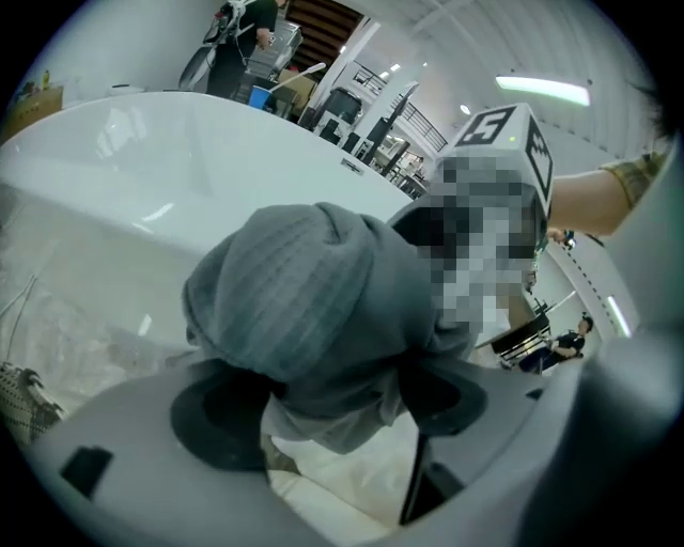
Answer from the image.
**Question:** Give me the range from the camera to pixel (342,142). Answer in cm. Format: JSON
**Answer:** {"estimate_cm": 180.4}

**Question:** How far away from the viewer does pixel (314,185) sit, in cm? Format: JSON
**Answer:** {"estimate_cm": 62.2}

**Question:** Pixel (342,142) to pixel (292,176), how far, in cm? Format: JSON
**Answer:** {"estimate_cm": 184.7}

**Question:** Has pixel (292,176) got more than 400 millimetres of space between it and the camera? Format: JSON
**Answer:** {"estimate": true}

